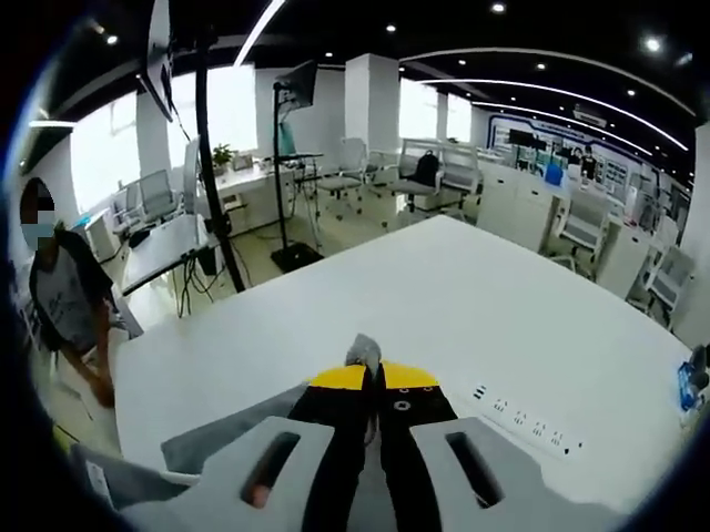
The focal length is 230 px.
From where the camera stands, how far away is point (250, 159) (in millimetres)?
2323

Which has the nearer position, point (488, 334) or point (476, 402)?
point (476, 402)

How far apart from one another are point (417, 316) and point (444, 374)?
0.456ft

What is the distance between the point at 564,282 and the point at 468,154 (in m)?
2.17

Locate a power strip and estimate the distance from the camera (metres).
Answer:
(521, 425), 0.227 metres

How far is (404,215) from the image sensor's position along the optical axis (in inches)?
109.29

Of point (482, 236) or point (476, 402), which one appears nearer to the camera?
point (476, 402)

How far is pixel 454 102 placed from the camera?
16.791 feet

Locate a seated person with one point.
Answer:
(66,298)

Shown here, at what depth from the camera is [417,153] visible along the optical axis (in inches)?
102.95

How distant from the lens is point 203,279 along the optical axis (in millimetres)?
1808

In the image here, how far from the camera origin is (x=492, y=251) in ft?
2.20

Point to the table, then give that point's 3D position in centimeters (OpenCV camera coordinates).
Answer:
(445, 289), at (17.9, 7.1, 51.6)

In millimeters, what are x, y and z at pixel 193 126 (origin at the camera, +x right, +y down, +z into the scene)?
(-2908, -2213, 2655)

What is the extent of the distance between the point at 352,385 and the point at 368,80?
14.102 ft

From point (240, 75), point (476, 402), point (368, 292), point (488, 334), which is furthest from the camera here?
point (240, 75)

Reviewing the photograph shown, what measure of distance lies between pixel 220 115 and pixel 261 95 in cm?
84.2

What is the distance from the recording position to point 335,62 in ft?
11.27

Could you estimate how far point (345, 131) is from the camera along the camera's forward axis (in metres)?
3.96

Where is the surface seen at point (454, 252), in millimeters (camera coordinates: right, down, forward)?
(258, -20, 667)
